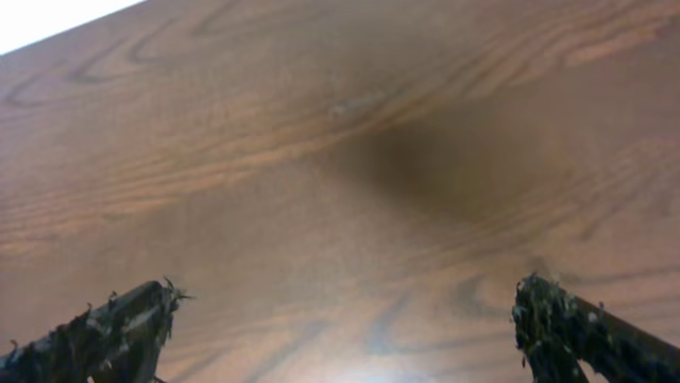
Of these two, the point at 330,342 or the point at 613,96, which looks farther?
the point at 613,96

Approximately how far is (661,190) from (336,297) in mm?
329

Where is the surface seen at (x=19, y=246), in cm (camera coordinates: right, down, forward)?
(-39.9, 7.1, 43.0)

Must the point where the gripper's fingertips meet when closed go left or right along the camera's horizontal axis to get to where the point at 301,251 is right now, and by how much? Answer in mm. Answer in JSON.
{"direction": "left", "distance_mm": 38}

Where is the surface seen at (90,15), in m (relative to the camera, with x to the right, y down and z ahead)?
(-0.385, -0.272, 0.534)

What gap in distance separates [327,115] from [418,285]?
21.8cm

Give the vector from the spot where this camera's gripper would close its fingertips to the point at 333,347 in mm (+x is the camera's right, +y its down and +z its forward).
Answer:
(-4, 117, 238)

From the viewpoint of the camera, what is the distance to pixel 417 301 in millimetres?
333

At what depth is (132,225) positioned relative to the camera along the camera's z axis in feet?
1.35

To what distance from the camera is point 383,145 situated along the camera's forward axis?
0.39 meters

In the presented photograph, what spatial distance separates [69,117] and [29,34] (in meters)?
0.18

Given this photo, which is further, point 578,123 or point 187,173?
point 187,173

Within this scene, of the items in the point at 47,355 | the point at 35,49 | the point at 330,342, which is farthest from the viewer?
the point at 35,49

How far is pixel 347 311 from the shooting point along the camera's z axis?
341 mm

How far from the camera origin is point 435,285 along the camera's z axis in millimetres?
335

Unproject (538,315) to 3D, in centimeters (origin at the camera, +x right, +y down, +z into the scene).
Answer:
(5.0, 3.1, 8.5)

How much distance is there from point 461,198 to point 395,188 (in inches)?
2.68

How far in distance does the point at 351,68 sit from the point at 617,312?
0.37 metres

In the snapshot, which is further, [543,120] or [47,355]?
[543,120]

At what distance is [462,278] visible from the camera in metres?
0.33

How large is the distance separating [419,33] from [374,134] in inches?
5.84

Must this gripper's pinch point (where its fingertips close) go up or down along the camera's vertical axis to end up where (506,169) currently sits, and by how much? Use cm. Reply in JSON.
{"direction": "up", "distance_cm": 5.6}

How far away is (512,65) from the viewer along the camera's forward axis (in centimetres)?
39.3

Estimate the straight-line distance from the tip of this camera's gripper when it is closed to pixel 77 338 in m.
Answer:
0.06

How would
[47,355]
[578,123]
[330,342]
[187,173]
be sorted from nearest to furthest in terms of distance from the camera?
1. [47,355]
2. [330,342]
3. [578,123]
4. [187,173]

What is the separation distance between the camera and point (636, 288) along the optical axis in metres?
0.30

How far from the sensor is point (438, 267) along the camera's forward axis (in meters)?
0.34
